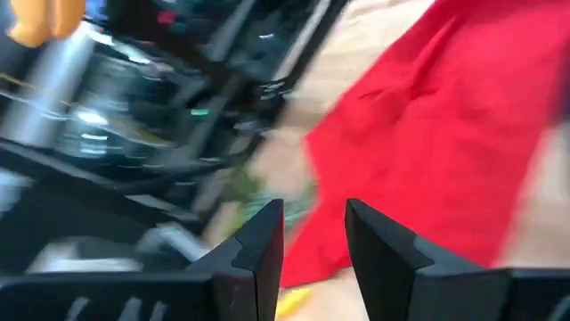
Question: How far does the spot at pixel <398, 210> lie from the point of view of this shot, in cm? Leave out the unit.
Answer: 30.6

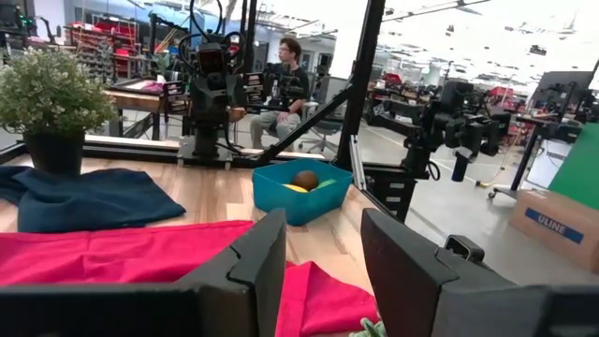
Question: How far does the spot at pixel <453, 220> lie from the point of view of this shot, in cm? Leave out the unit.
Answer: 299.3

